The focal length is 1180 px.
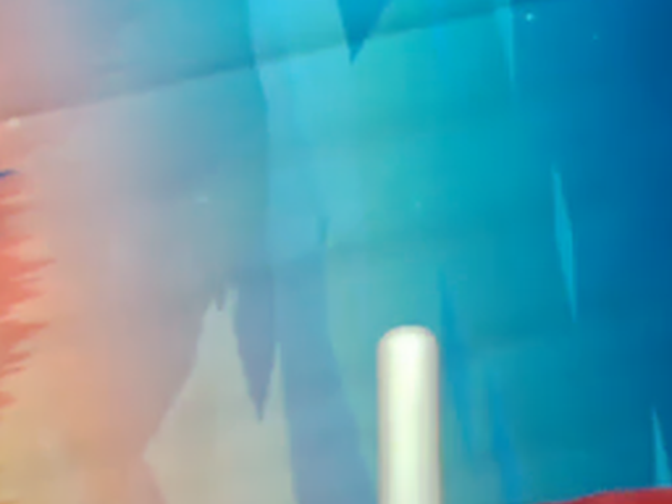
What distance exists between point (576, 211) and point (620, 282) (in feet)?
0.097

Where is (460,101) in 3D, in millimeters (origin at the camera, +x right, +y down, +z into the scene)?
(44, -53, 412)

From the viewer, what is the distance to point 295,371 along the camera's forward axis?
0.404 meters

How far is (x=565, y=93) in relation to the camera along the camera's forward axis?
0.413 metres

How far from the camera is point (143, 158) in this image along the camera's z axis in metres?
0.405

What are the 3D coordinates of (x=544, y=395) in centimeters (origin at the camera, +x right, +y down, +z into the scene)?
(7.3, 5.0, 40.8)

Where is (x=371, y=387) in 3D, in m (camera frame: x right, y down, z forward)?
(0.012, 0.046, 0.405)

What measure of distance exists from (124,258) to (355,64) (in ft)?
0.336

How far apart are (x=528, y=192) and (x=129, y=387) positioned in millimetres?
151

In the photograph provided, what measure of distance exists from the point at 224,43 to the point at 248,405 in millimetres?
123

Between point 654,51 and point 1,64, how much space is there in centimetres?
22.4

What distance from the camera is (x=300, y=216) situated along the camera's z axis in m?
0.406

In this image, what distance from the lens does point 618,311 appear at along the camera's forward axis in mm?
410

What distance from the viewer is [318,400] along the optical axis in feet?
1.325

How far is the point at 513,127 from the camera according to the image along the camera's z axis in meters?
0.412

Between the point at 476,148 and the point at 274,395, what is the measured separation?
0.360 feet

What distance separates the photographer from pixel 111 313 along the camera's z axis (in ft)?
1.317

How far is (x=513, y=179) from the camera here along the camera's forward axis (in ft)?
1.348
